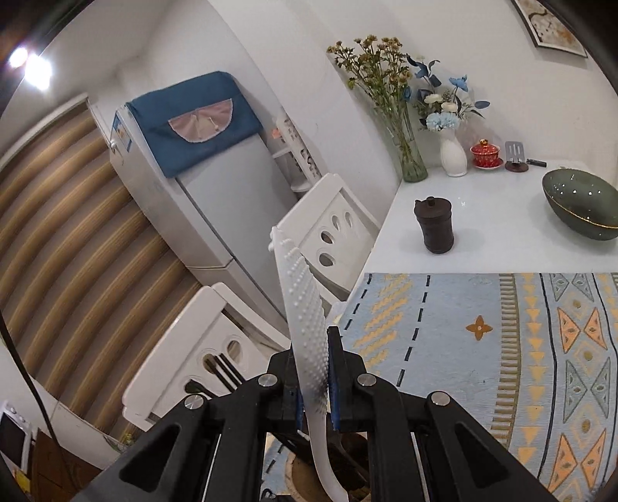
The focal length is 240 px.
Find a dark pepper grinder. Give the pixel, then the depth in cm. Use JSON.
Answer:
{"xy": [434, 226], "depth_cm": 41.3}

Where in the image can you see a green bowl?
(579,204)

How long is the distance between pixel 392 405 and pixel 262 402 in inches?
1.68

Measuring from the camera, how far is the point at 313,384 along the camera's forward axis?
91 mm

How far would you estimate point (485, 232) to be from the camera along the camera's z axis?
42.5 centimetres

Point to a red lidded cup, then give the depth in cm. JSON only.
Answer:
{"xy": [484, 154], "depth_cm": 54.8}

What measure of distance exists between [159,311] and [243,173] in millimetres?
999

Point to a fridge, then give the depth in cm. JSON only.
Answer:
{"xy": [201, 192], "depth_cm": 84.4}

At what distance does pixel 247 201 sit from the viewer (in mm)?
1004

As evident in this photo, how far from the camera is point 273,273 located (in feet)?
3.708

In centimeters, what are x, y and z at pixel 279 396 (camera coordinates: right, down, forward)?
(-1.1, 4.4, 7.7)

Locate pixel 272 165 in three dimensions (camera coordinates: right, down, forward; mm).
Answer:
(-190, -539, 1086)

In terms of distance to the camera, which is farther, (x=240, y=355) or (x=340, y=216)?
(x=340, y=216)

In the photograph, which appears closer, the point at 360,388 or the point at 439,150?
the point at 360,388

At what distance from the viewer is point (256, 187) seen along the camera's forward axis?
1030mm

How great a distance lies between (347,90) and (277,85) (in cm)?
25.3

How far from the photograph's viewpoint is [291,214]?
0.544m

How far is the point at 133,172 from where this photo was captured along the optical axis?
78.7cm

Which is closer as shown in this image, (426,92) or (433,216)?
(433,216)

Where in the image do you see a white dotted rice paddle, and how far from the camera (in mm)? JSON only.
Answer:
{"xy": [304, 328], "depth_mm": 88}

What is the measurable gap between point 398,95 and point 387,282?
62.9 centimetres

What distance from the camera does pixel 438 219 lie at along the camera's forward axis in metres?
0.396
